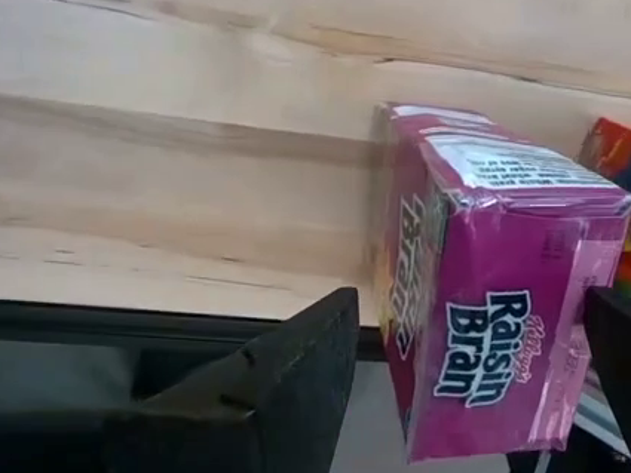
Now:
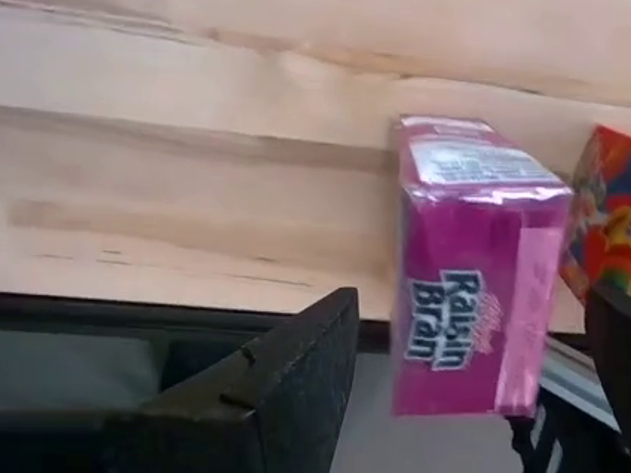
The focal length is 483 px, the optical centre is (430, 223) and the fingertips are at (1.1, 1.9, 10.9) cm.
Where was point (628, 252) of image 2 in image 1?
out of view
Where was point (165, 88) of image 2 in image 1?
[113, 67]
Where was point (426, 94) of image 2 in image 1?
[411, 80]
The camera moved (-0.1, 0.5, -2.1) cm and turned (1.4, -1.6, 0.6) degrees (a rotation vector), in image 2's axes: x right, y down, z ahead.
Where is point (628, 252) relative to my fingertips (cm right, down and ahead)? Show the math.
In image 1: out of view, so can't triangulate
Estimated depth ≈ 18.4 cm
Right of the camera = (x − centre x) × depth / focal length = (628 − 430) × 18.4 / 483 = 7.5 cm
Down from the camera = (y − centre y) × depth / focal length = (252 − 223) × 18.4 / 483 = 1.1 cm
Offset = (right, down, depth) − fingertips = (7.5, 1.1, 18.4) − (1.1, 1.9, 10.9) = (6.4, -0.8, 7.5) cm
Between the fingers? no
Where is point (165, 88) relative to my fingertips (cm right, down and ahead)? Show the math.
In image 1: (113, 67)
Lens distortion: small
Without the rotation = (113, 67) rotated by (-1.4, 1.6, -0.6) degrees = (133, 86)
Shift in x = 133 − 165 = -32 px
Pixels from centre = 133 − 430 = -297 px
Depth = (focal length × move right − pixels from centre × move ahead) / shift = (483 × (-0.1) − (-297) × (-2.1)) / (-32) = (-48.3 − 623.7) / (-32) = -672 / (-32) = 21.0 cm
Right of the camera ≈ -11.7 cm
Down from the camera ≈ -6.0 cm
Offset = (right, down, depth) − fingertips = (-11.7, -6.0, 21.0) − (1.1, 1.9, 10.9) = (-12.8, -7.9, 10.1) cm
Between the fingers? no
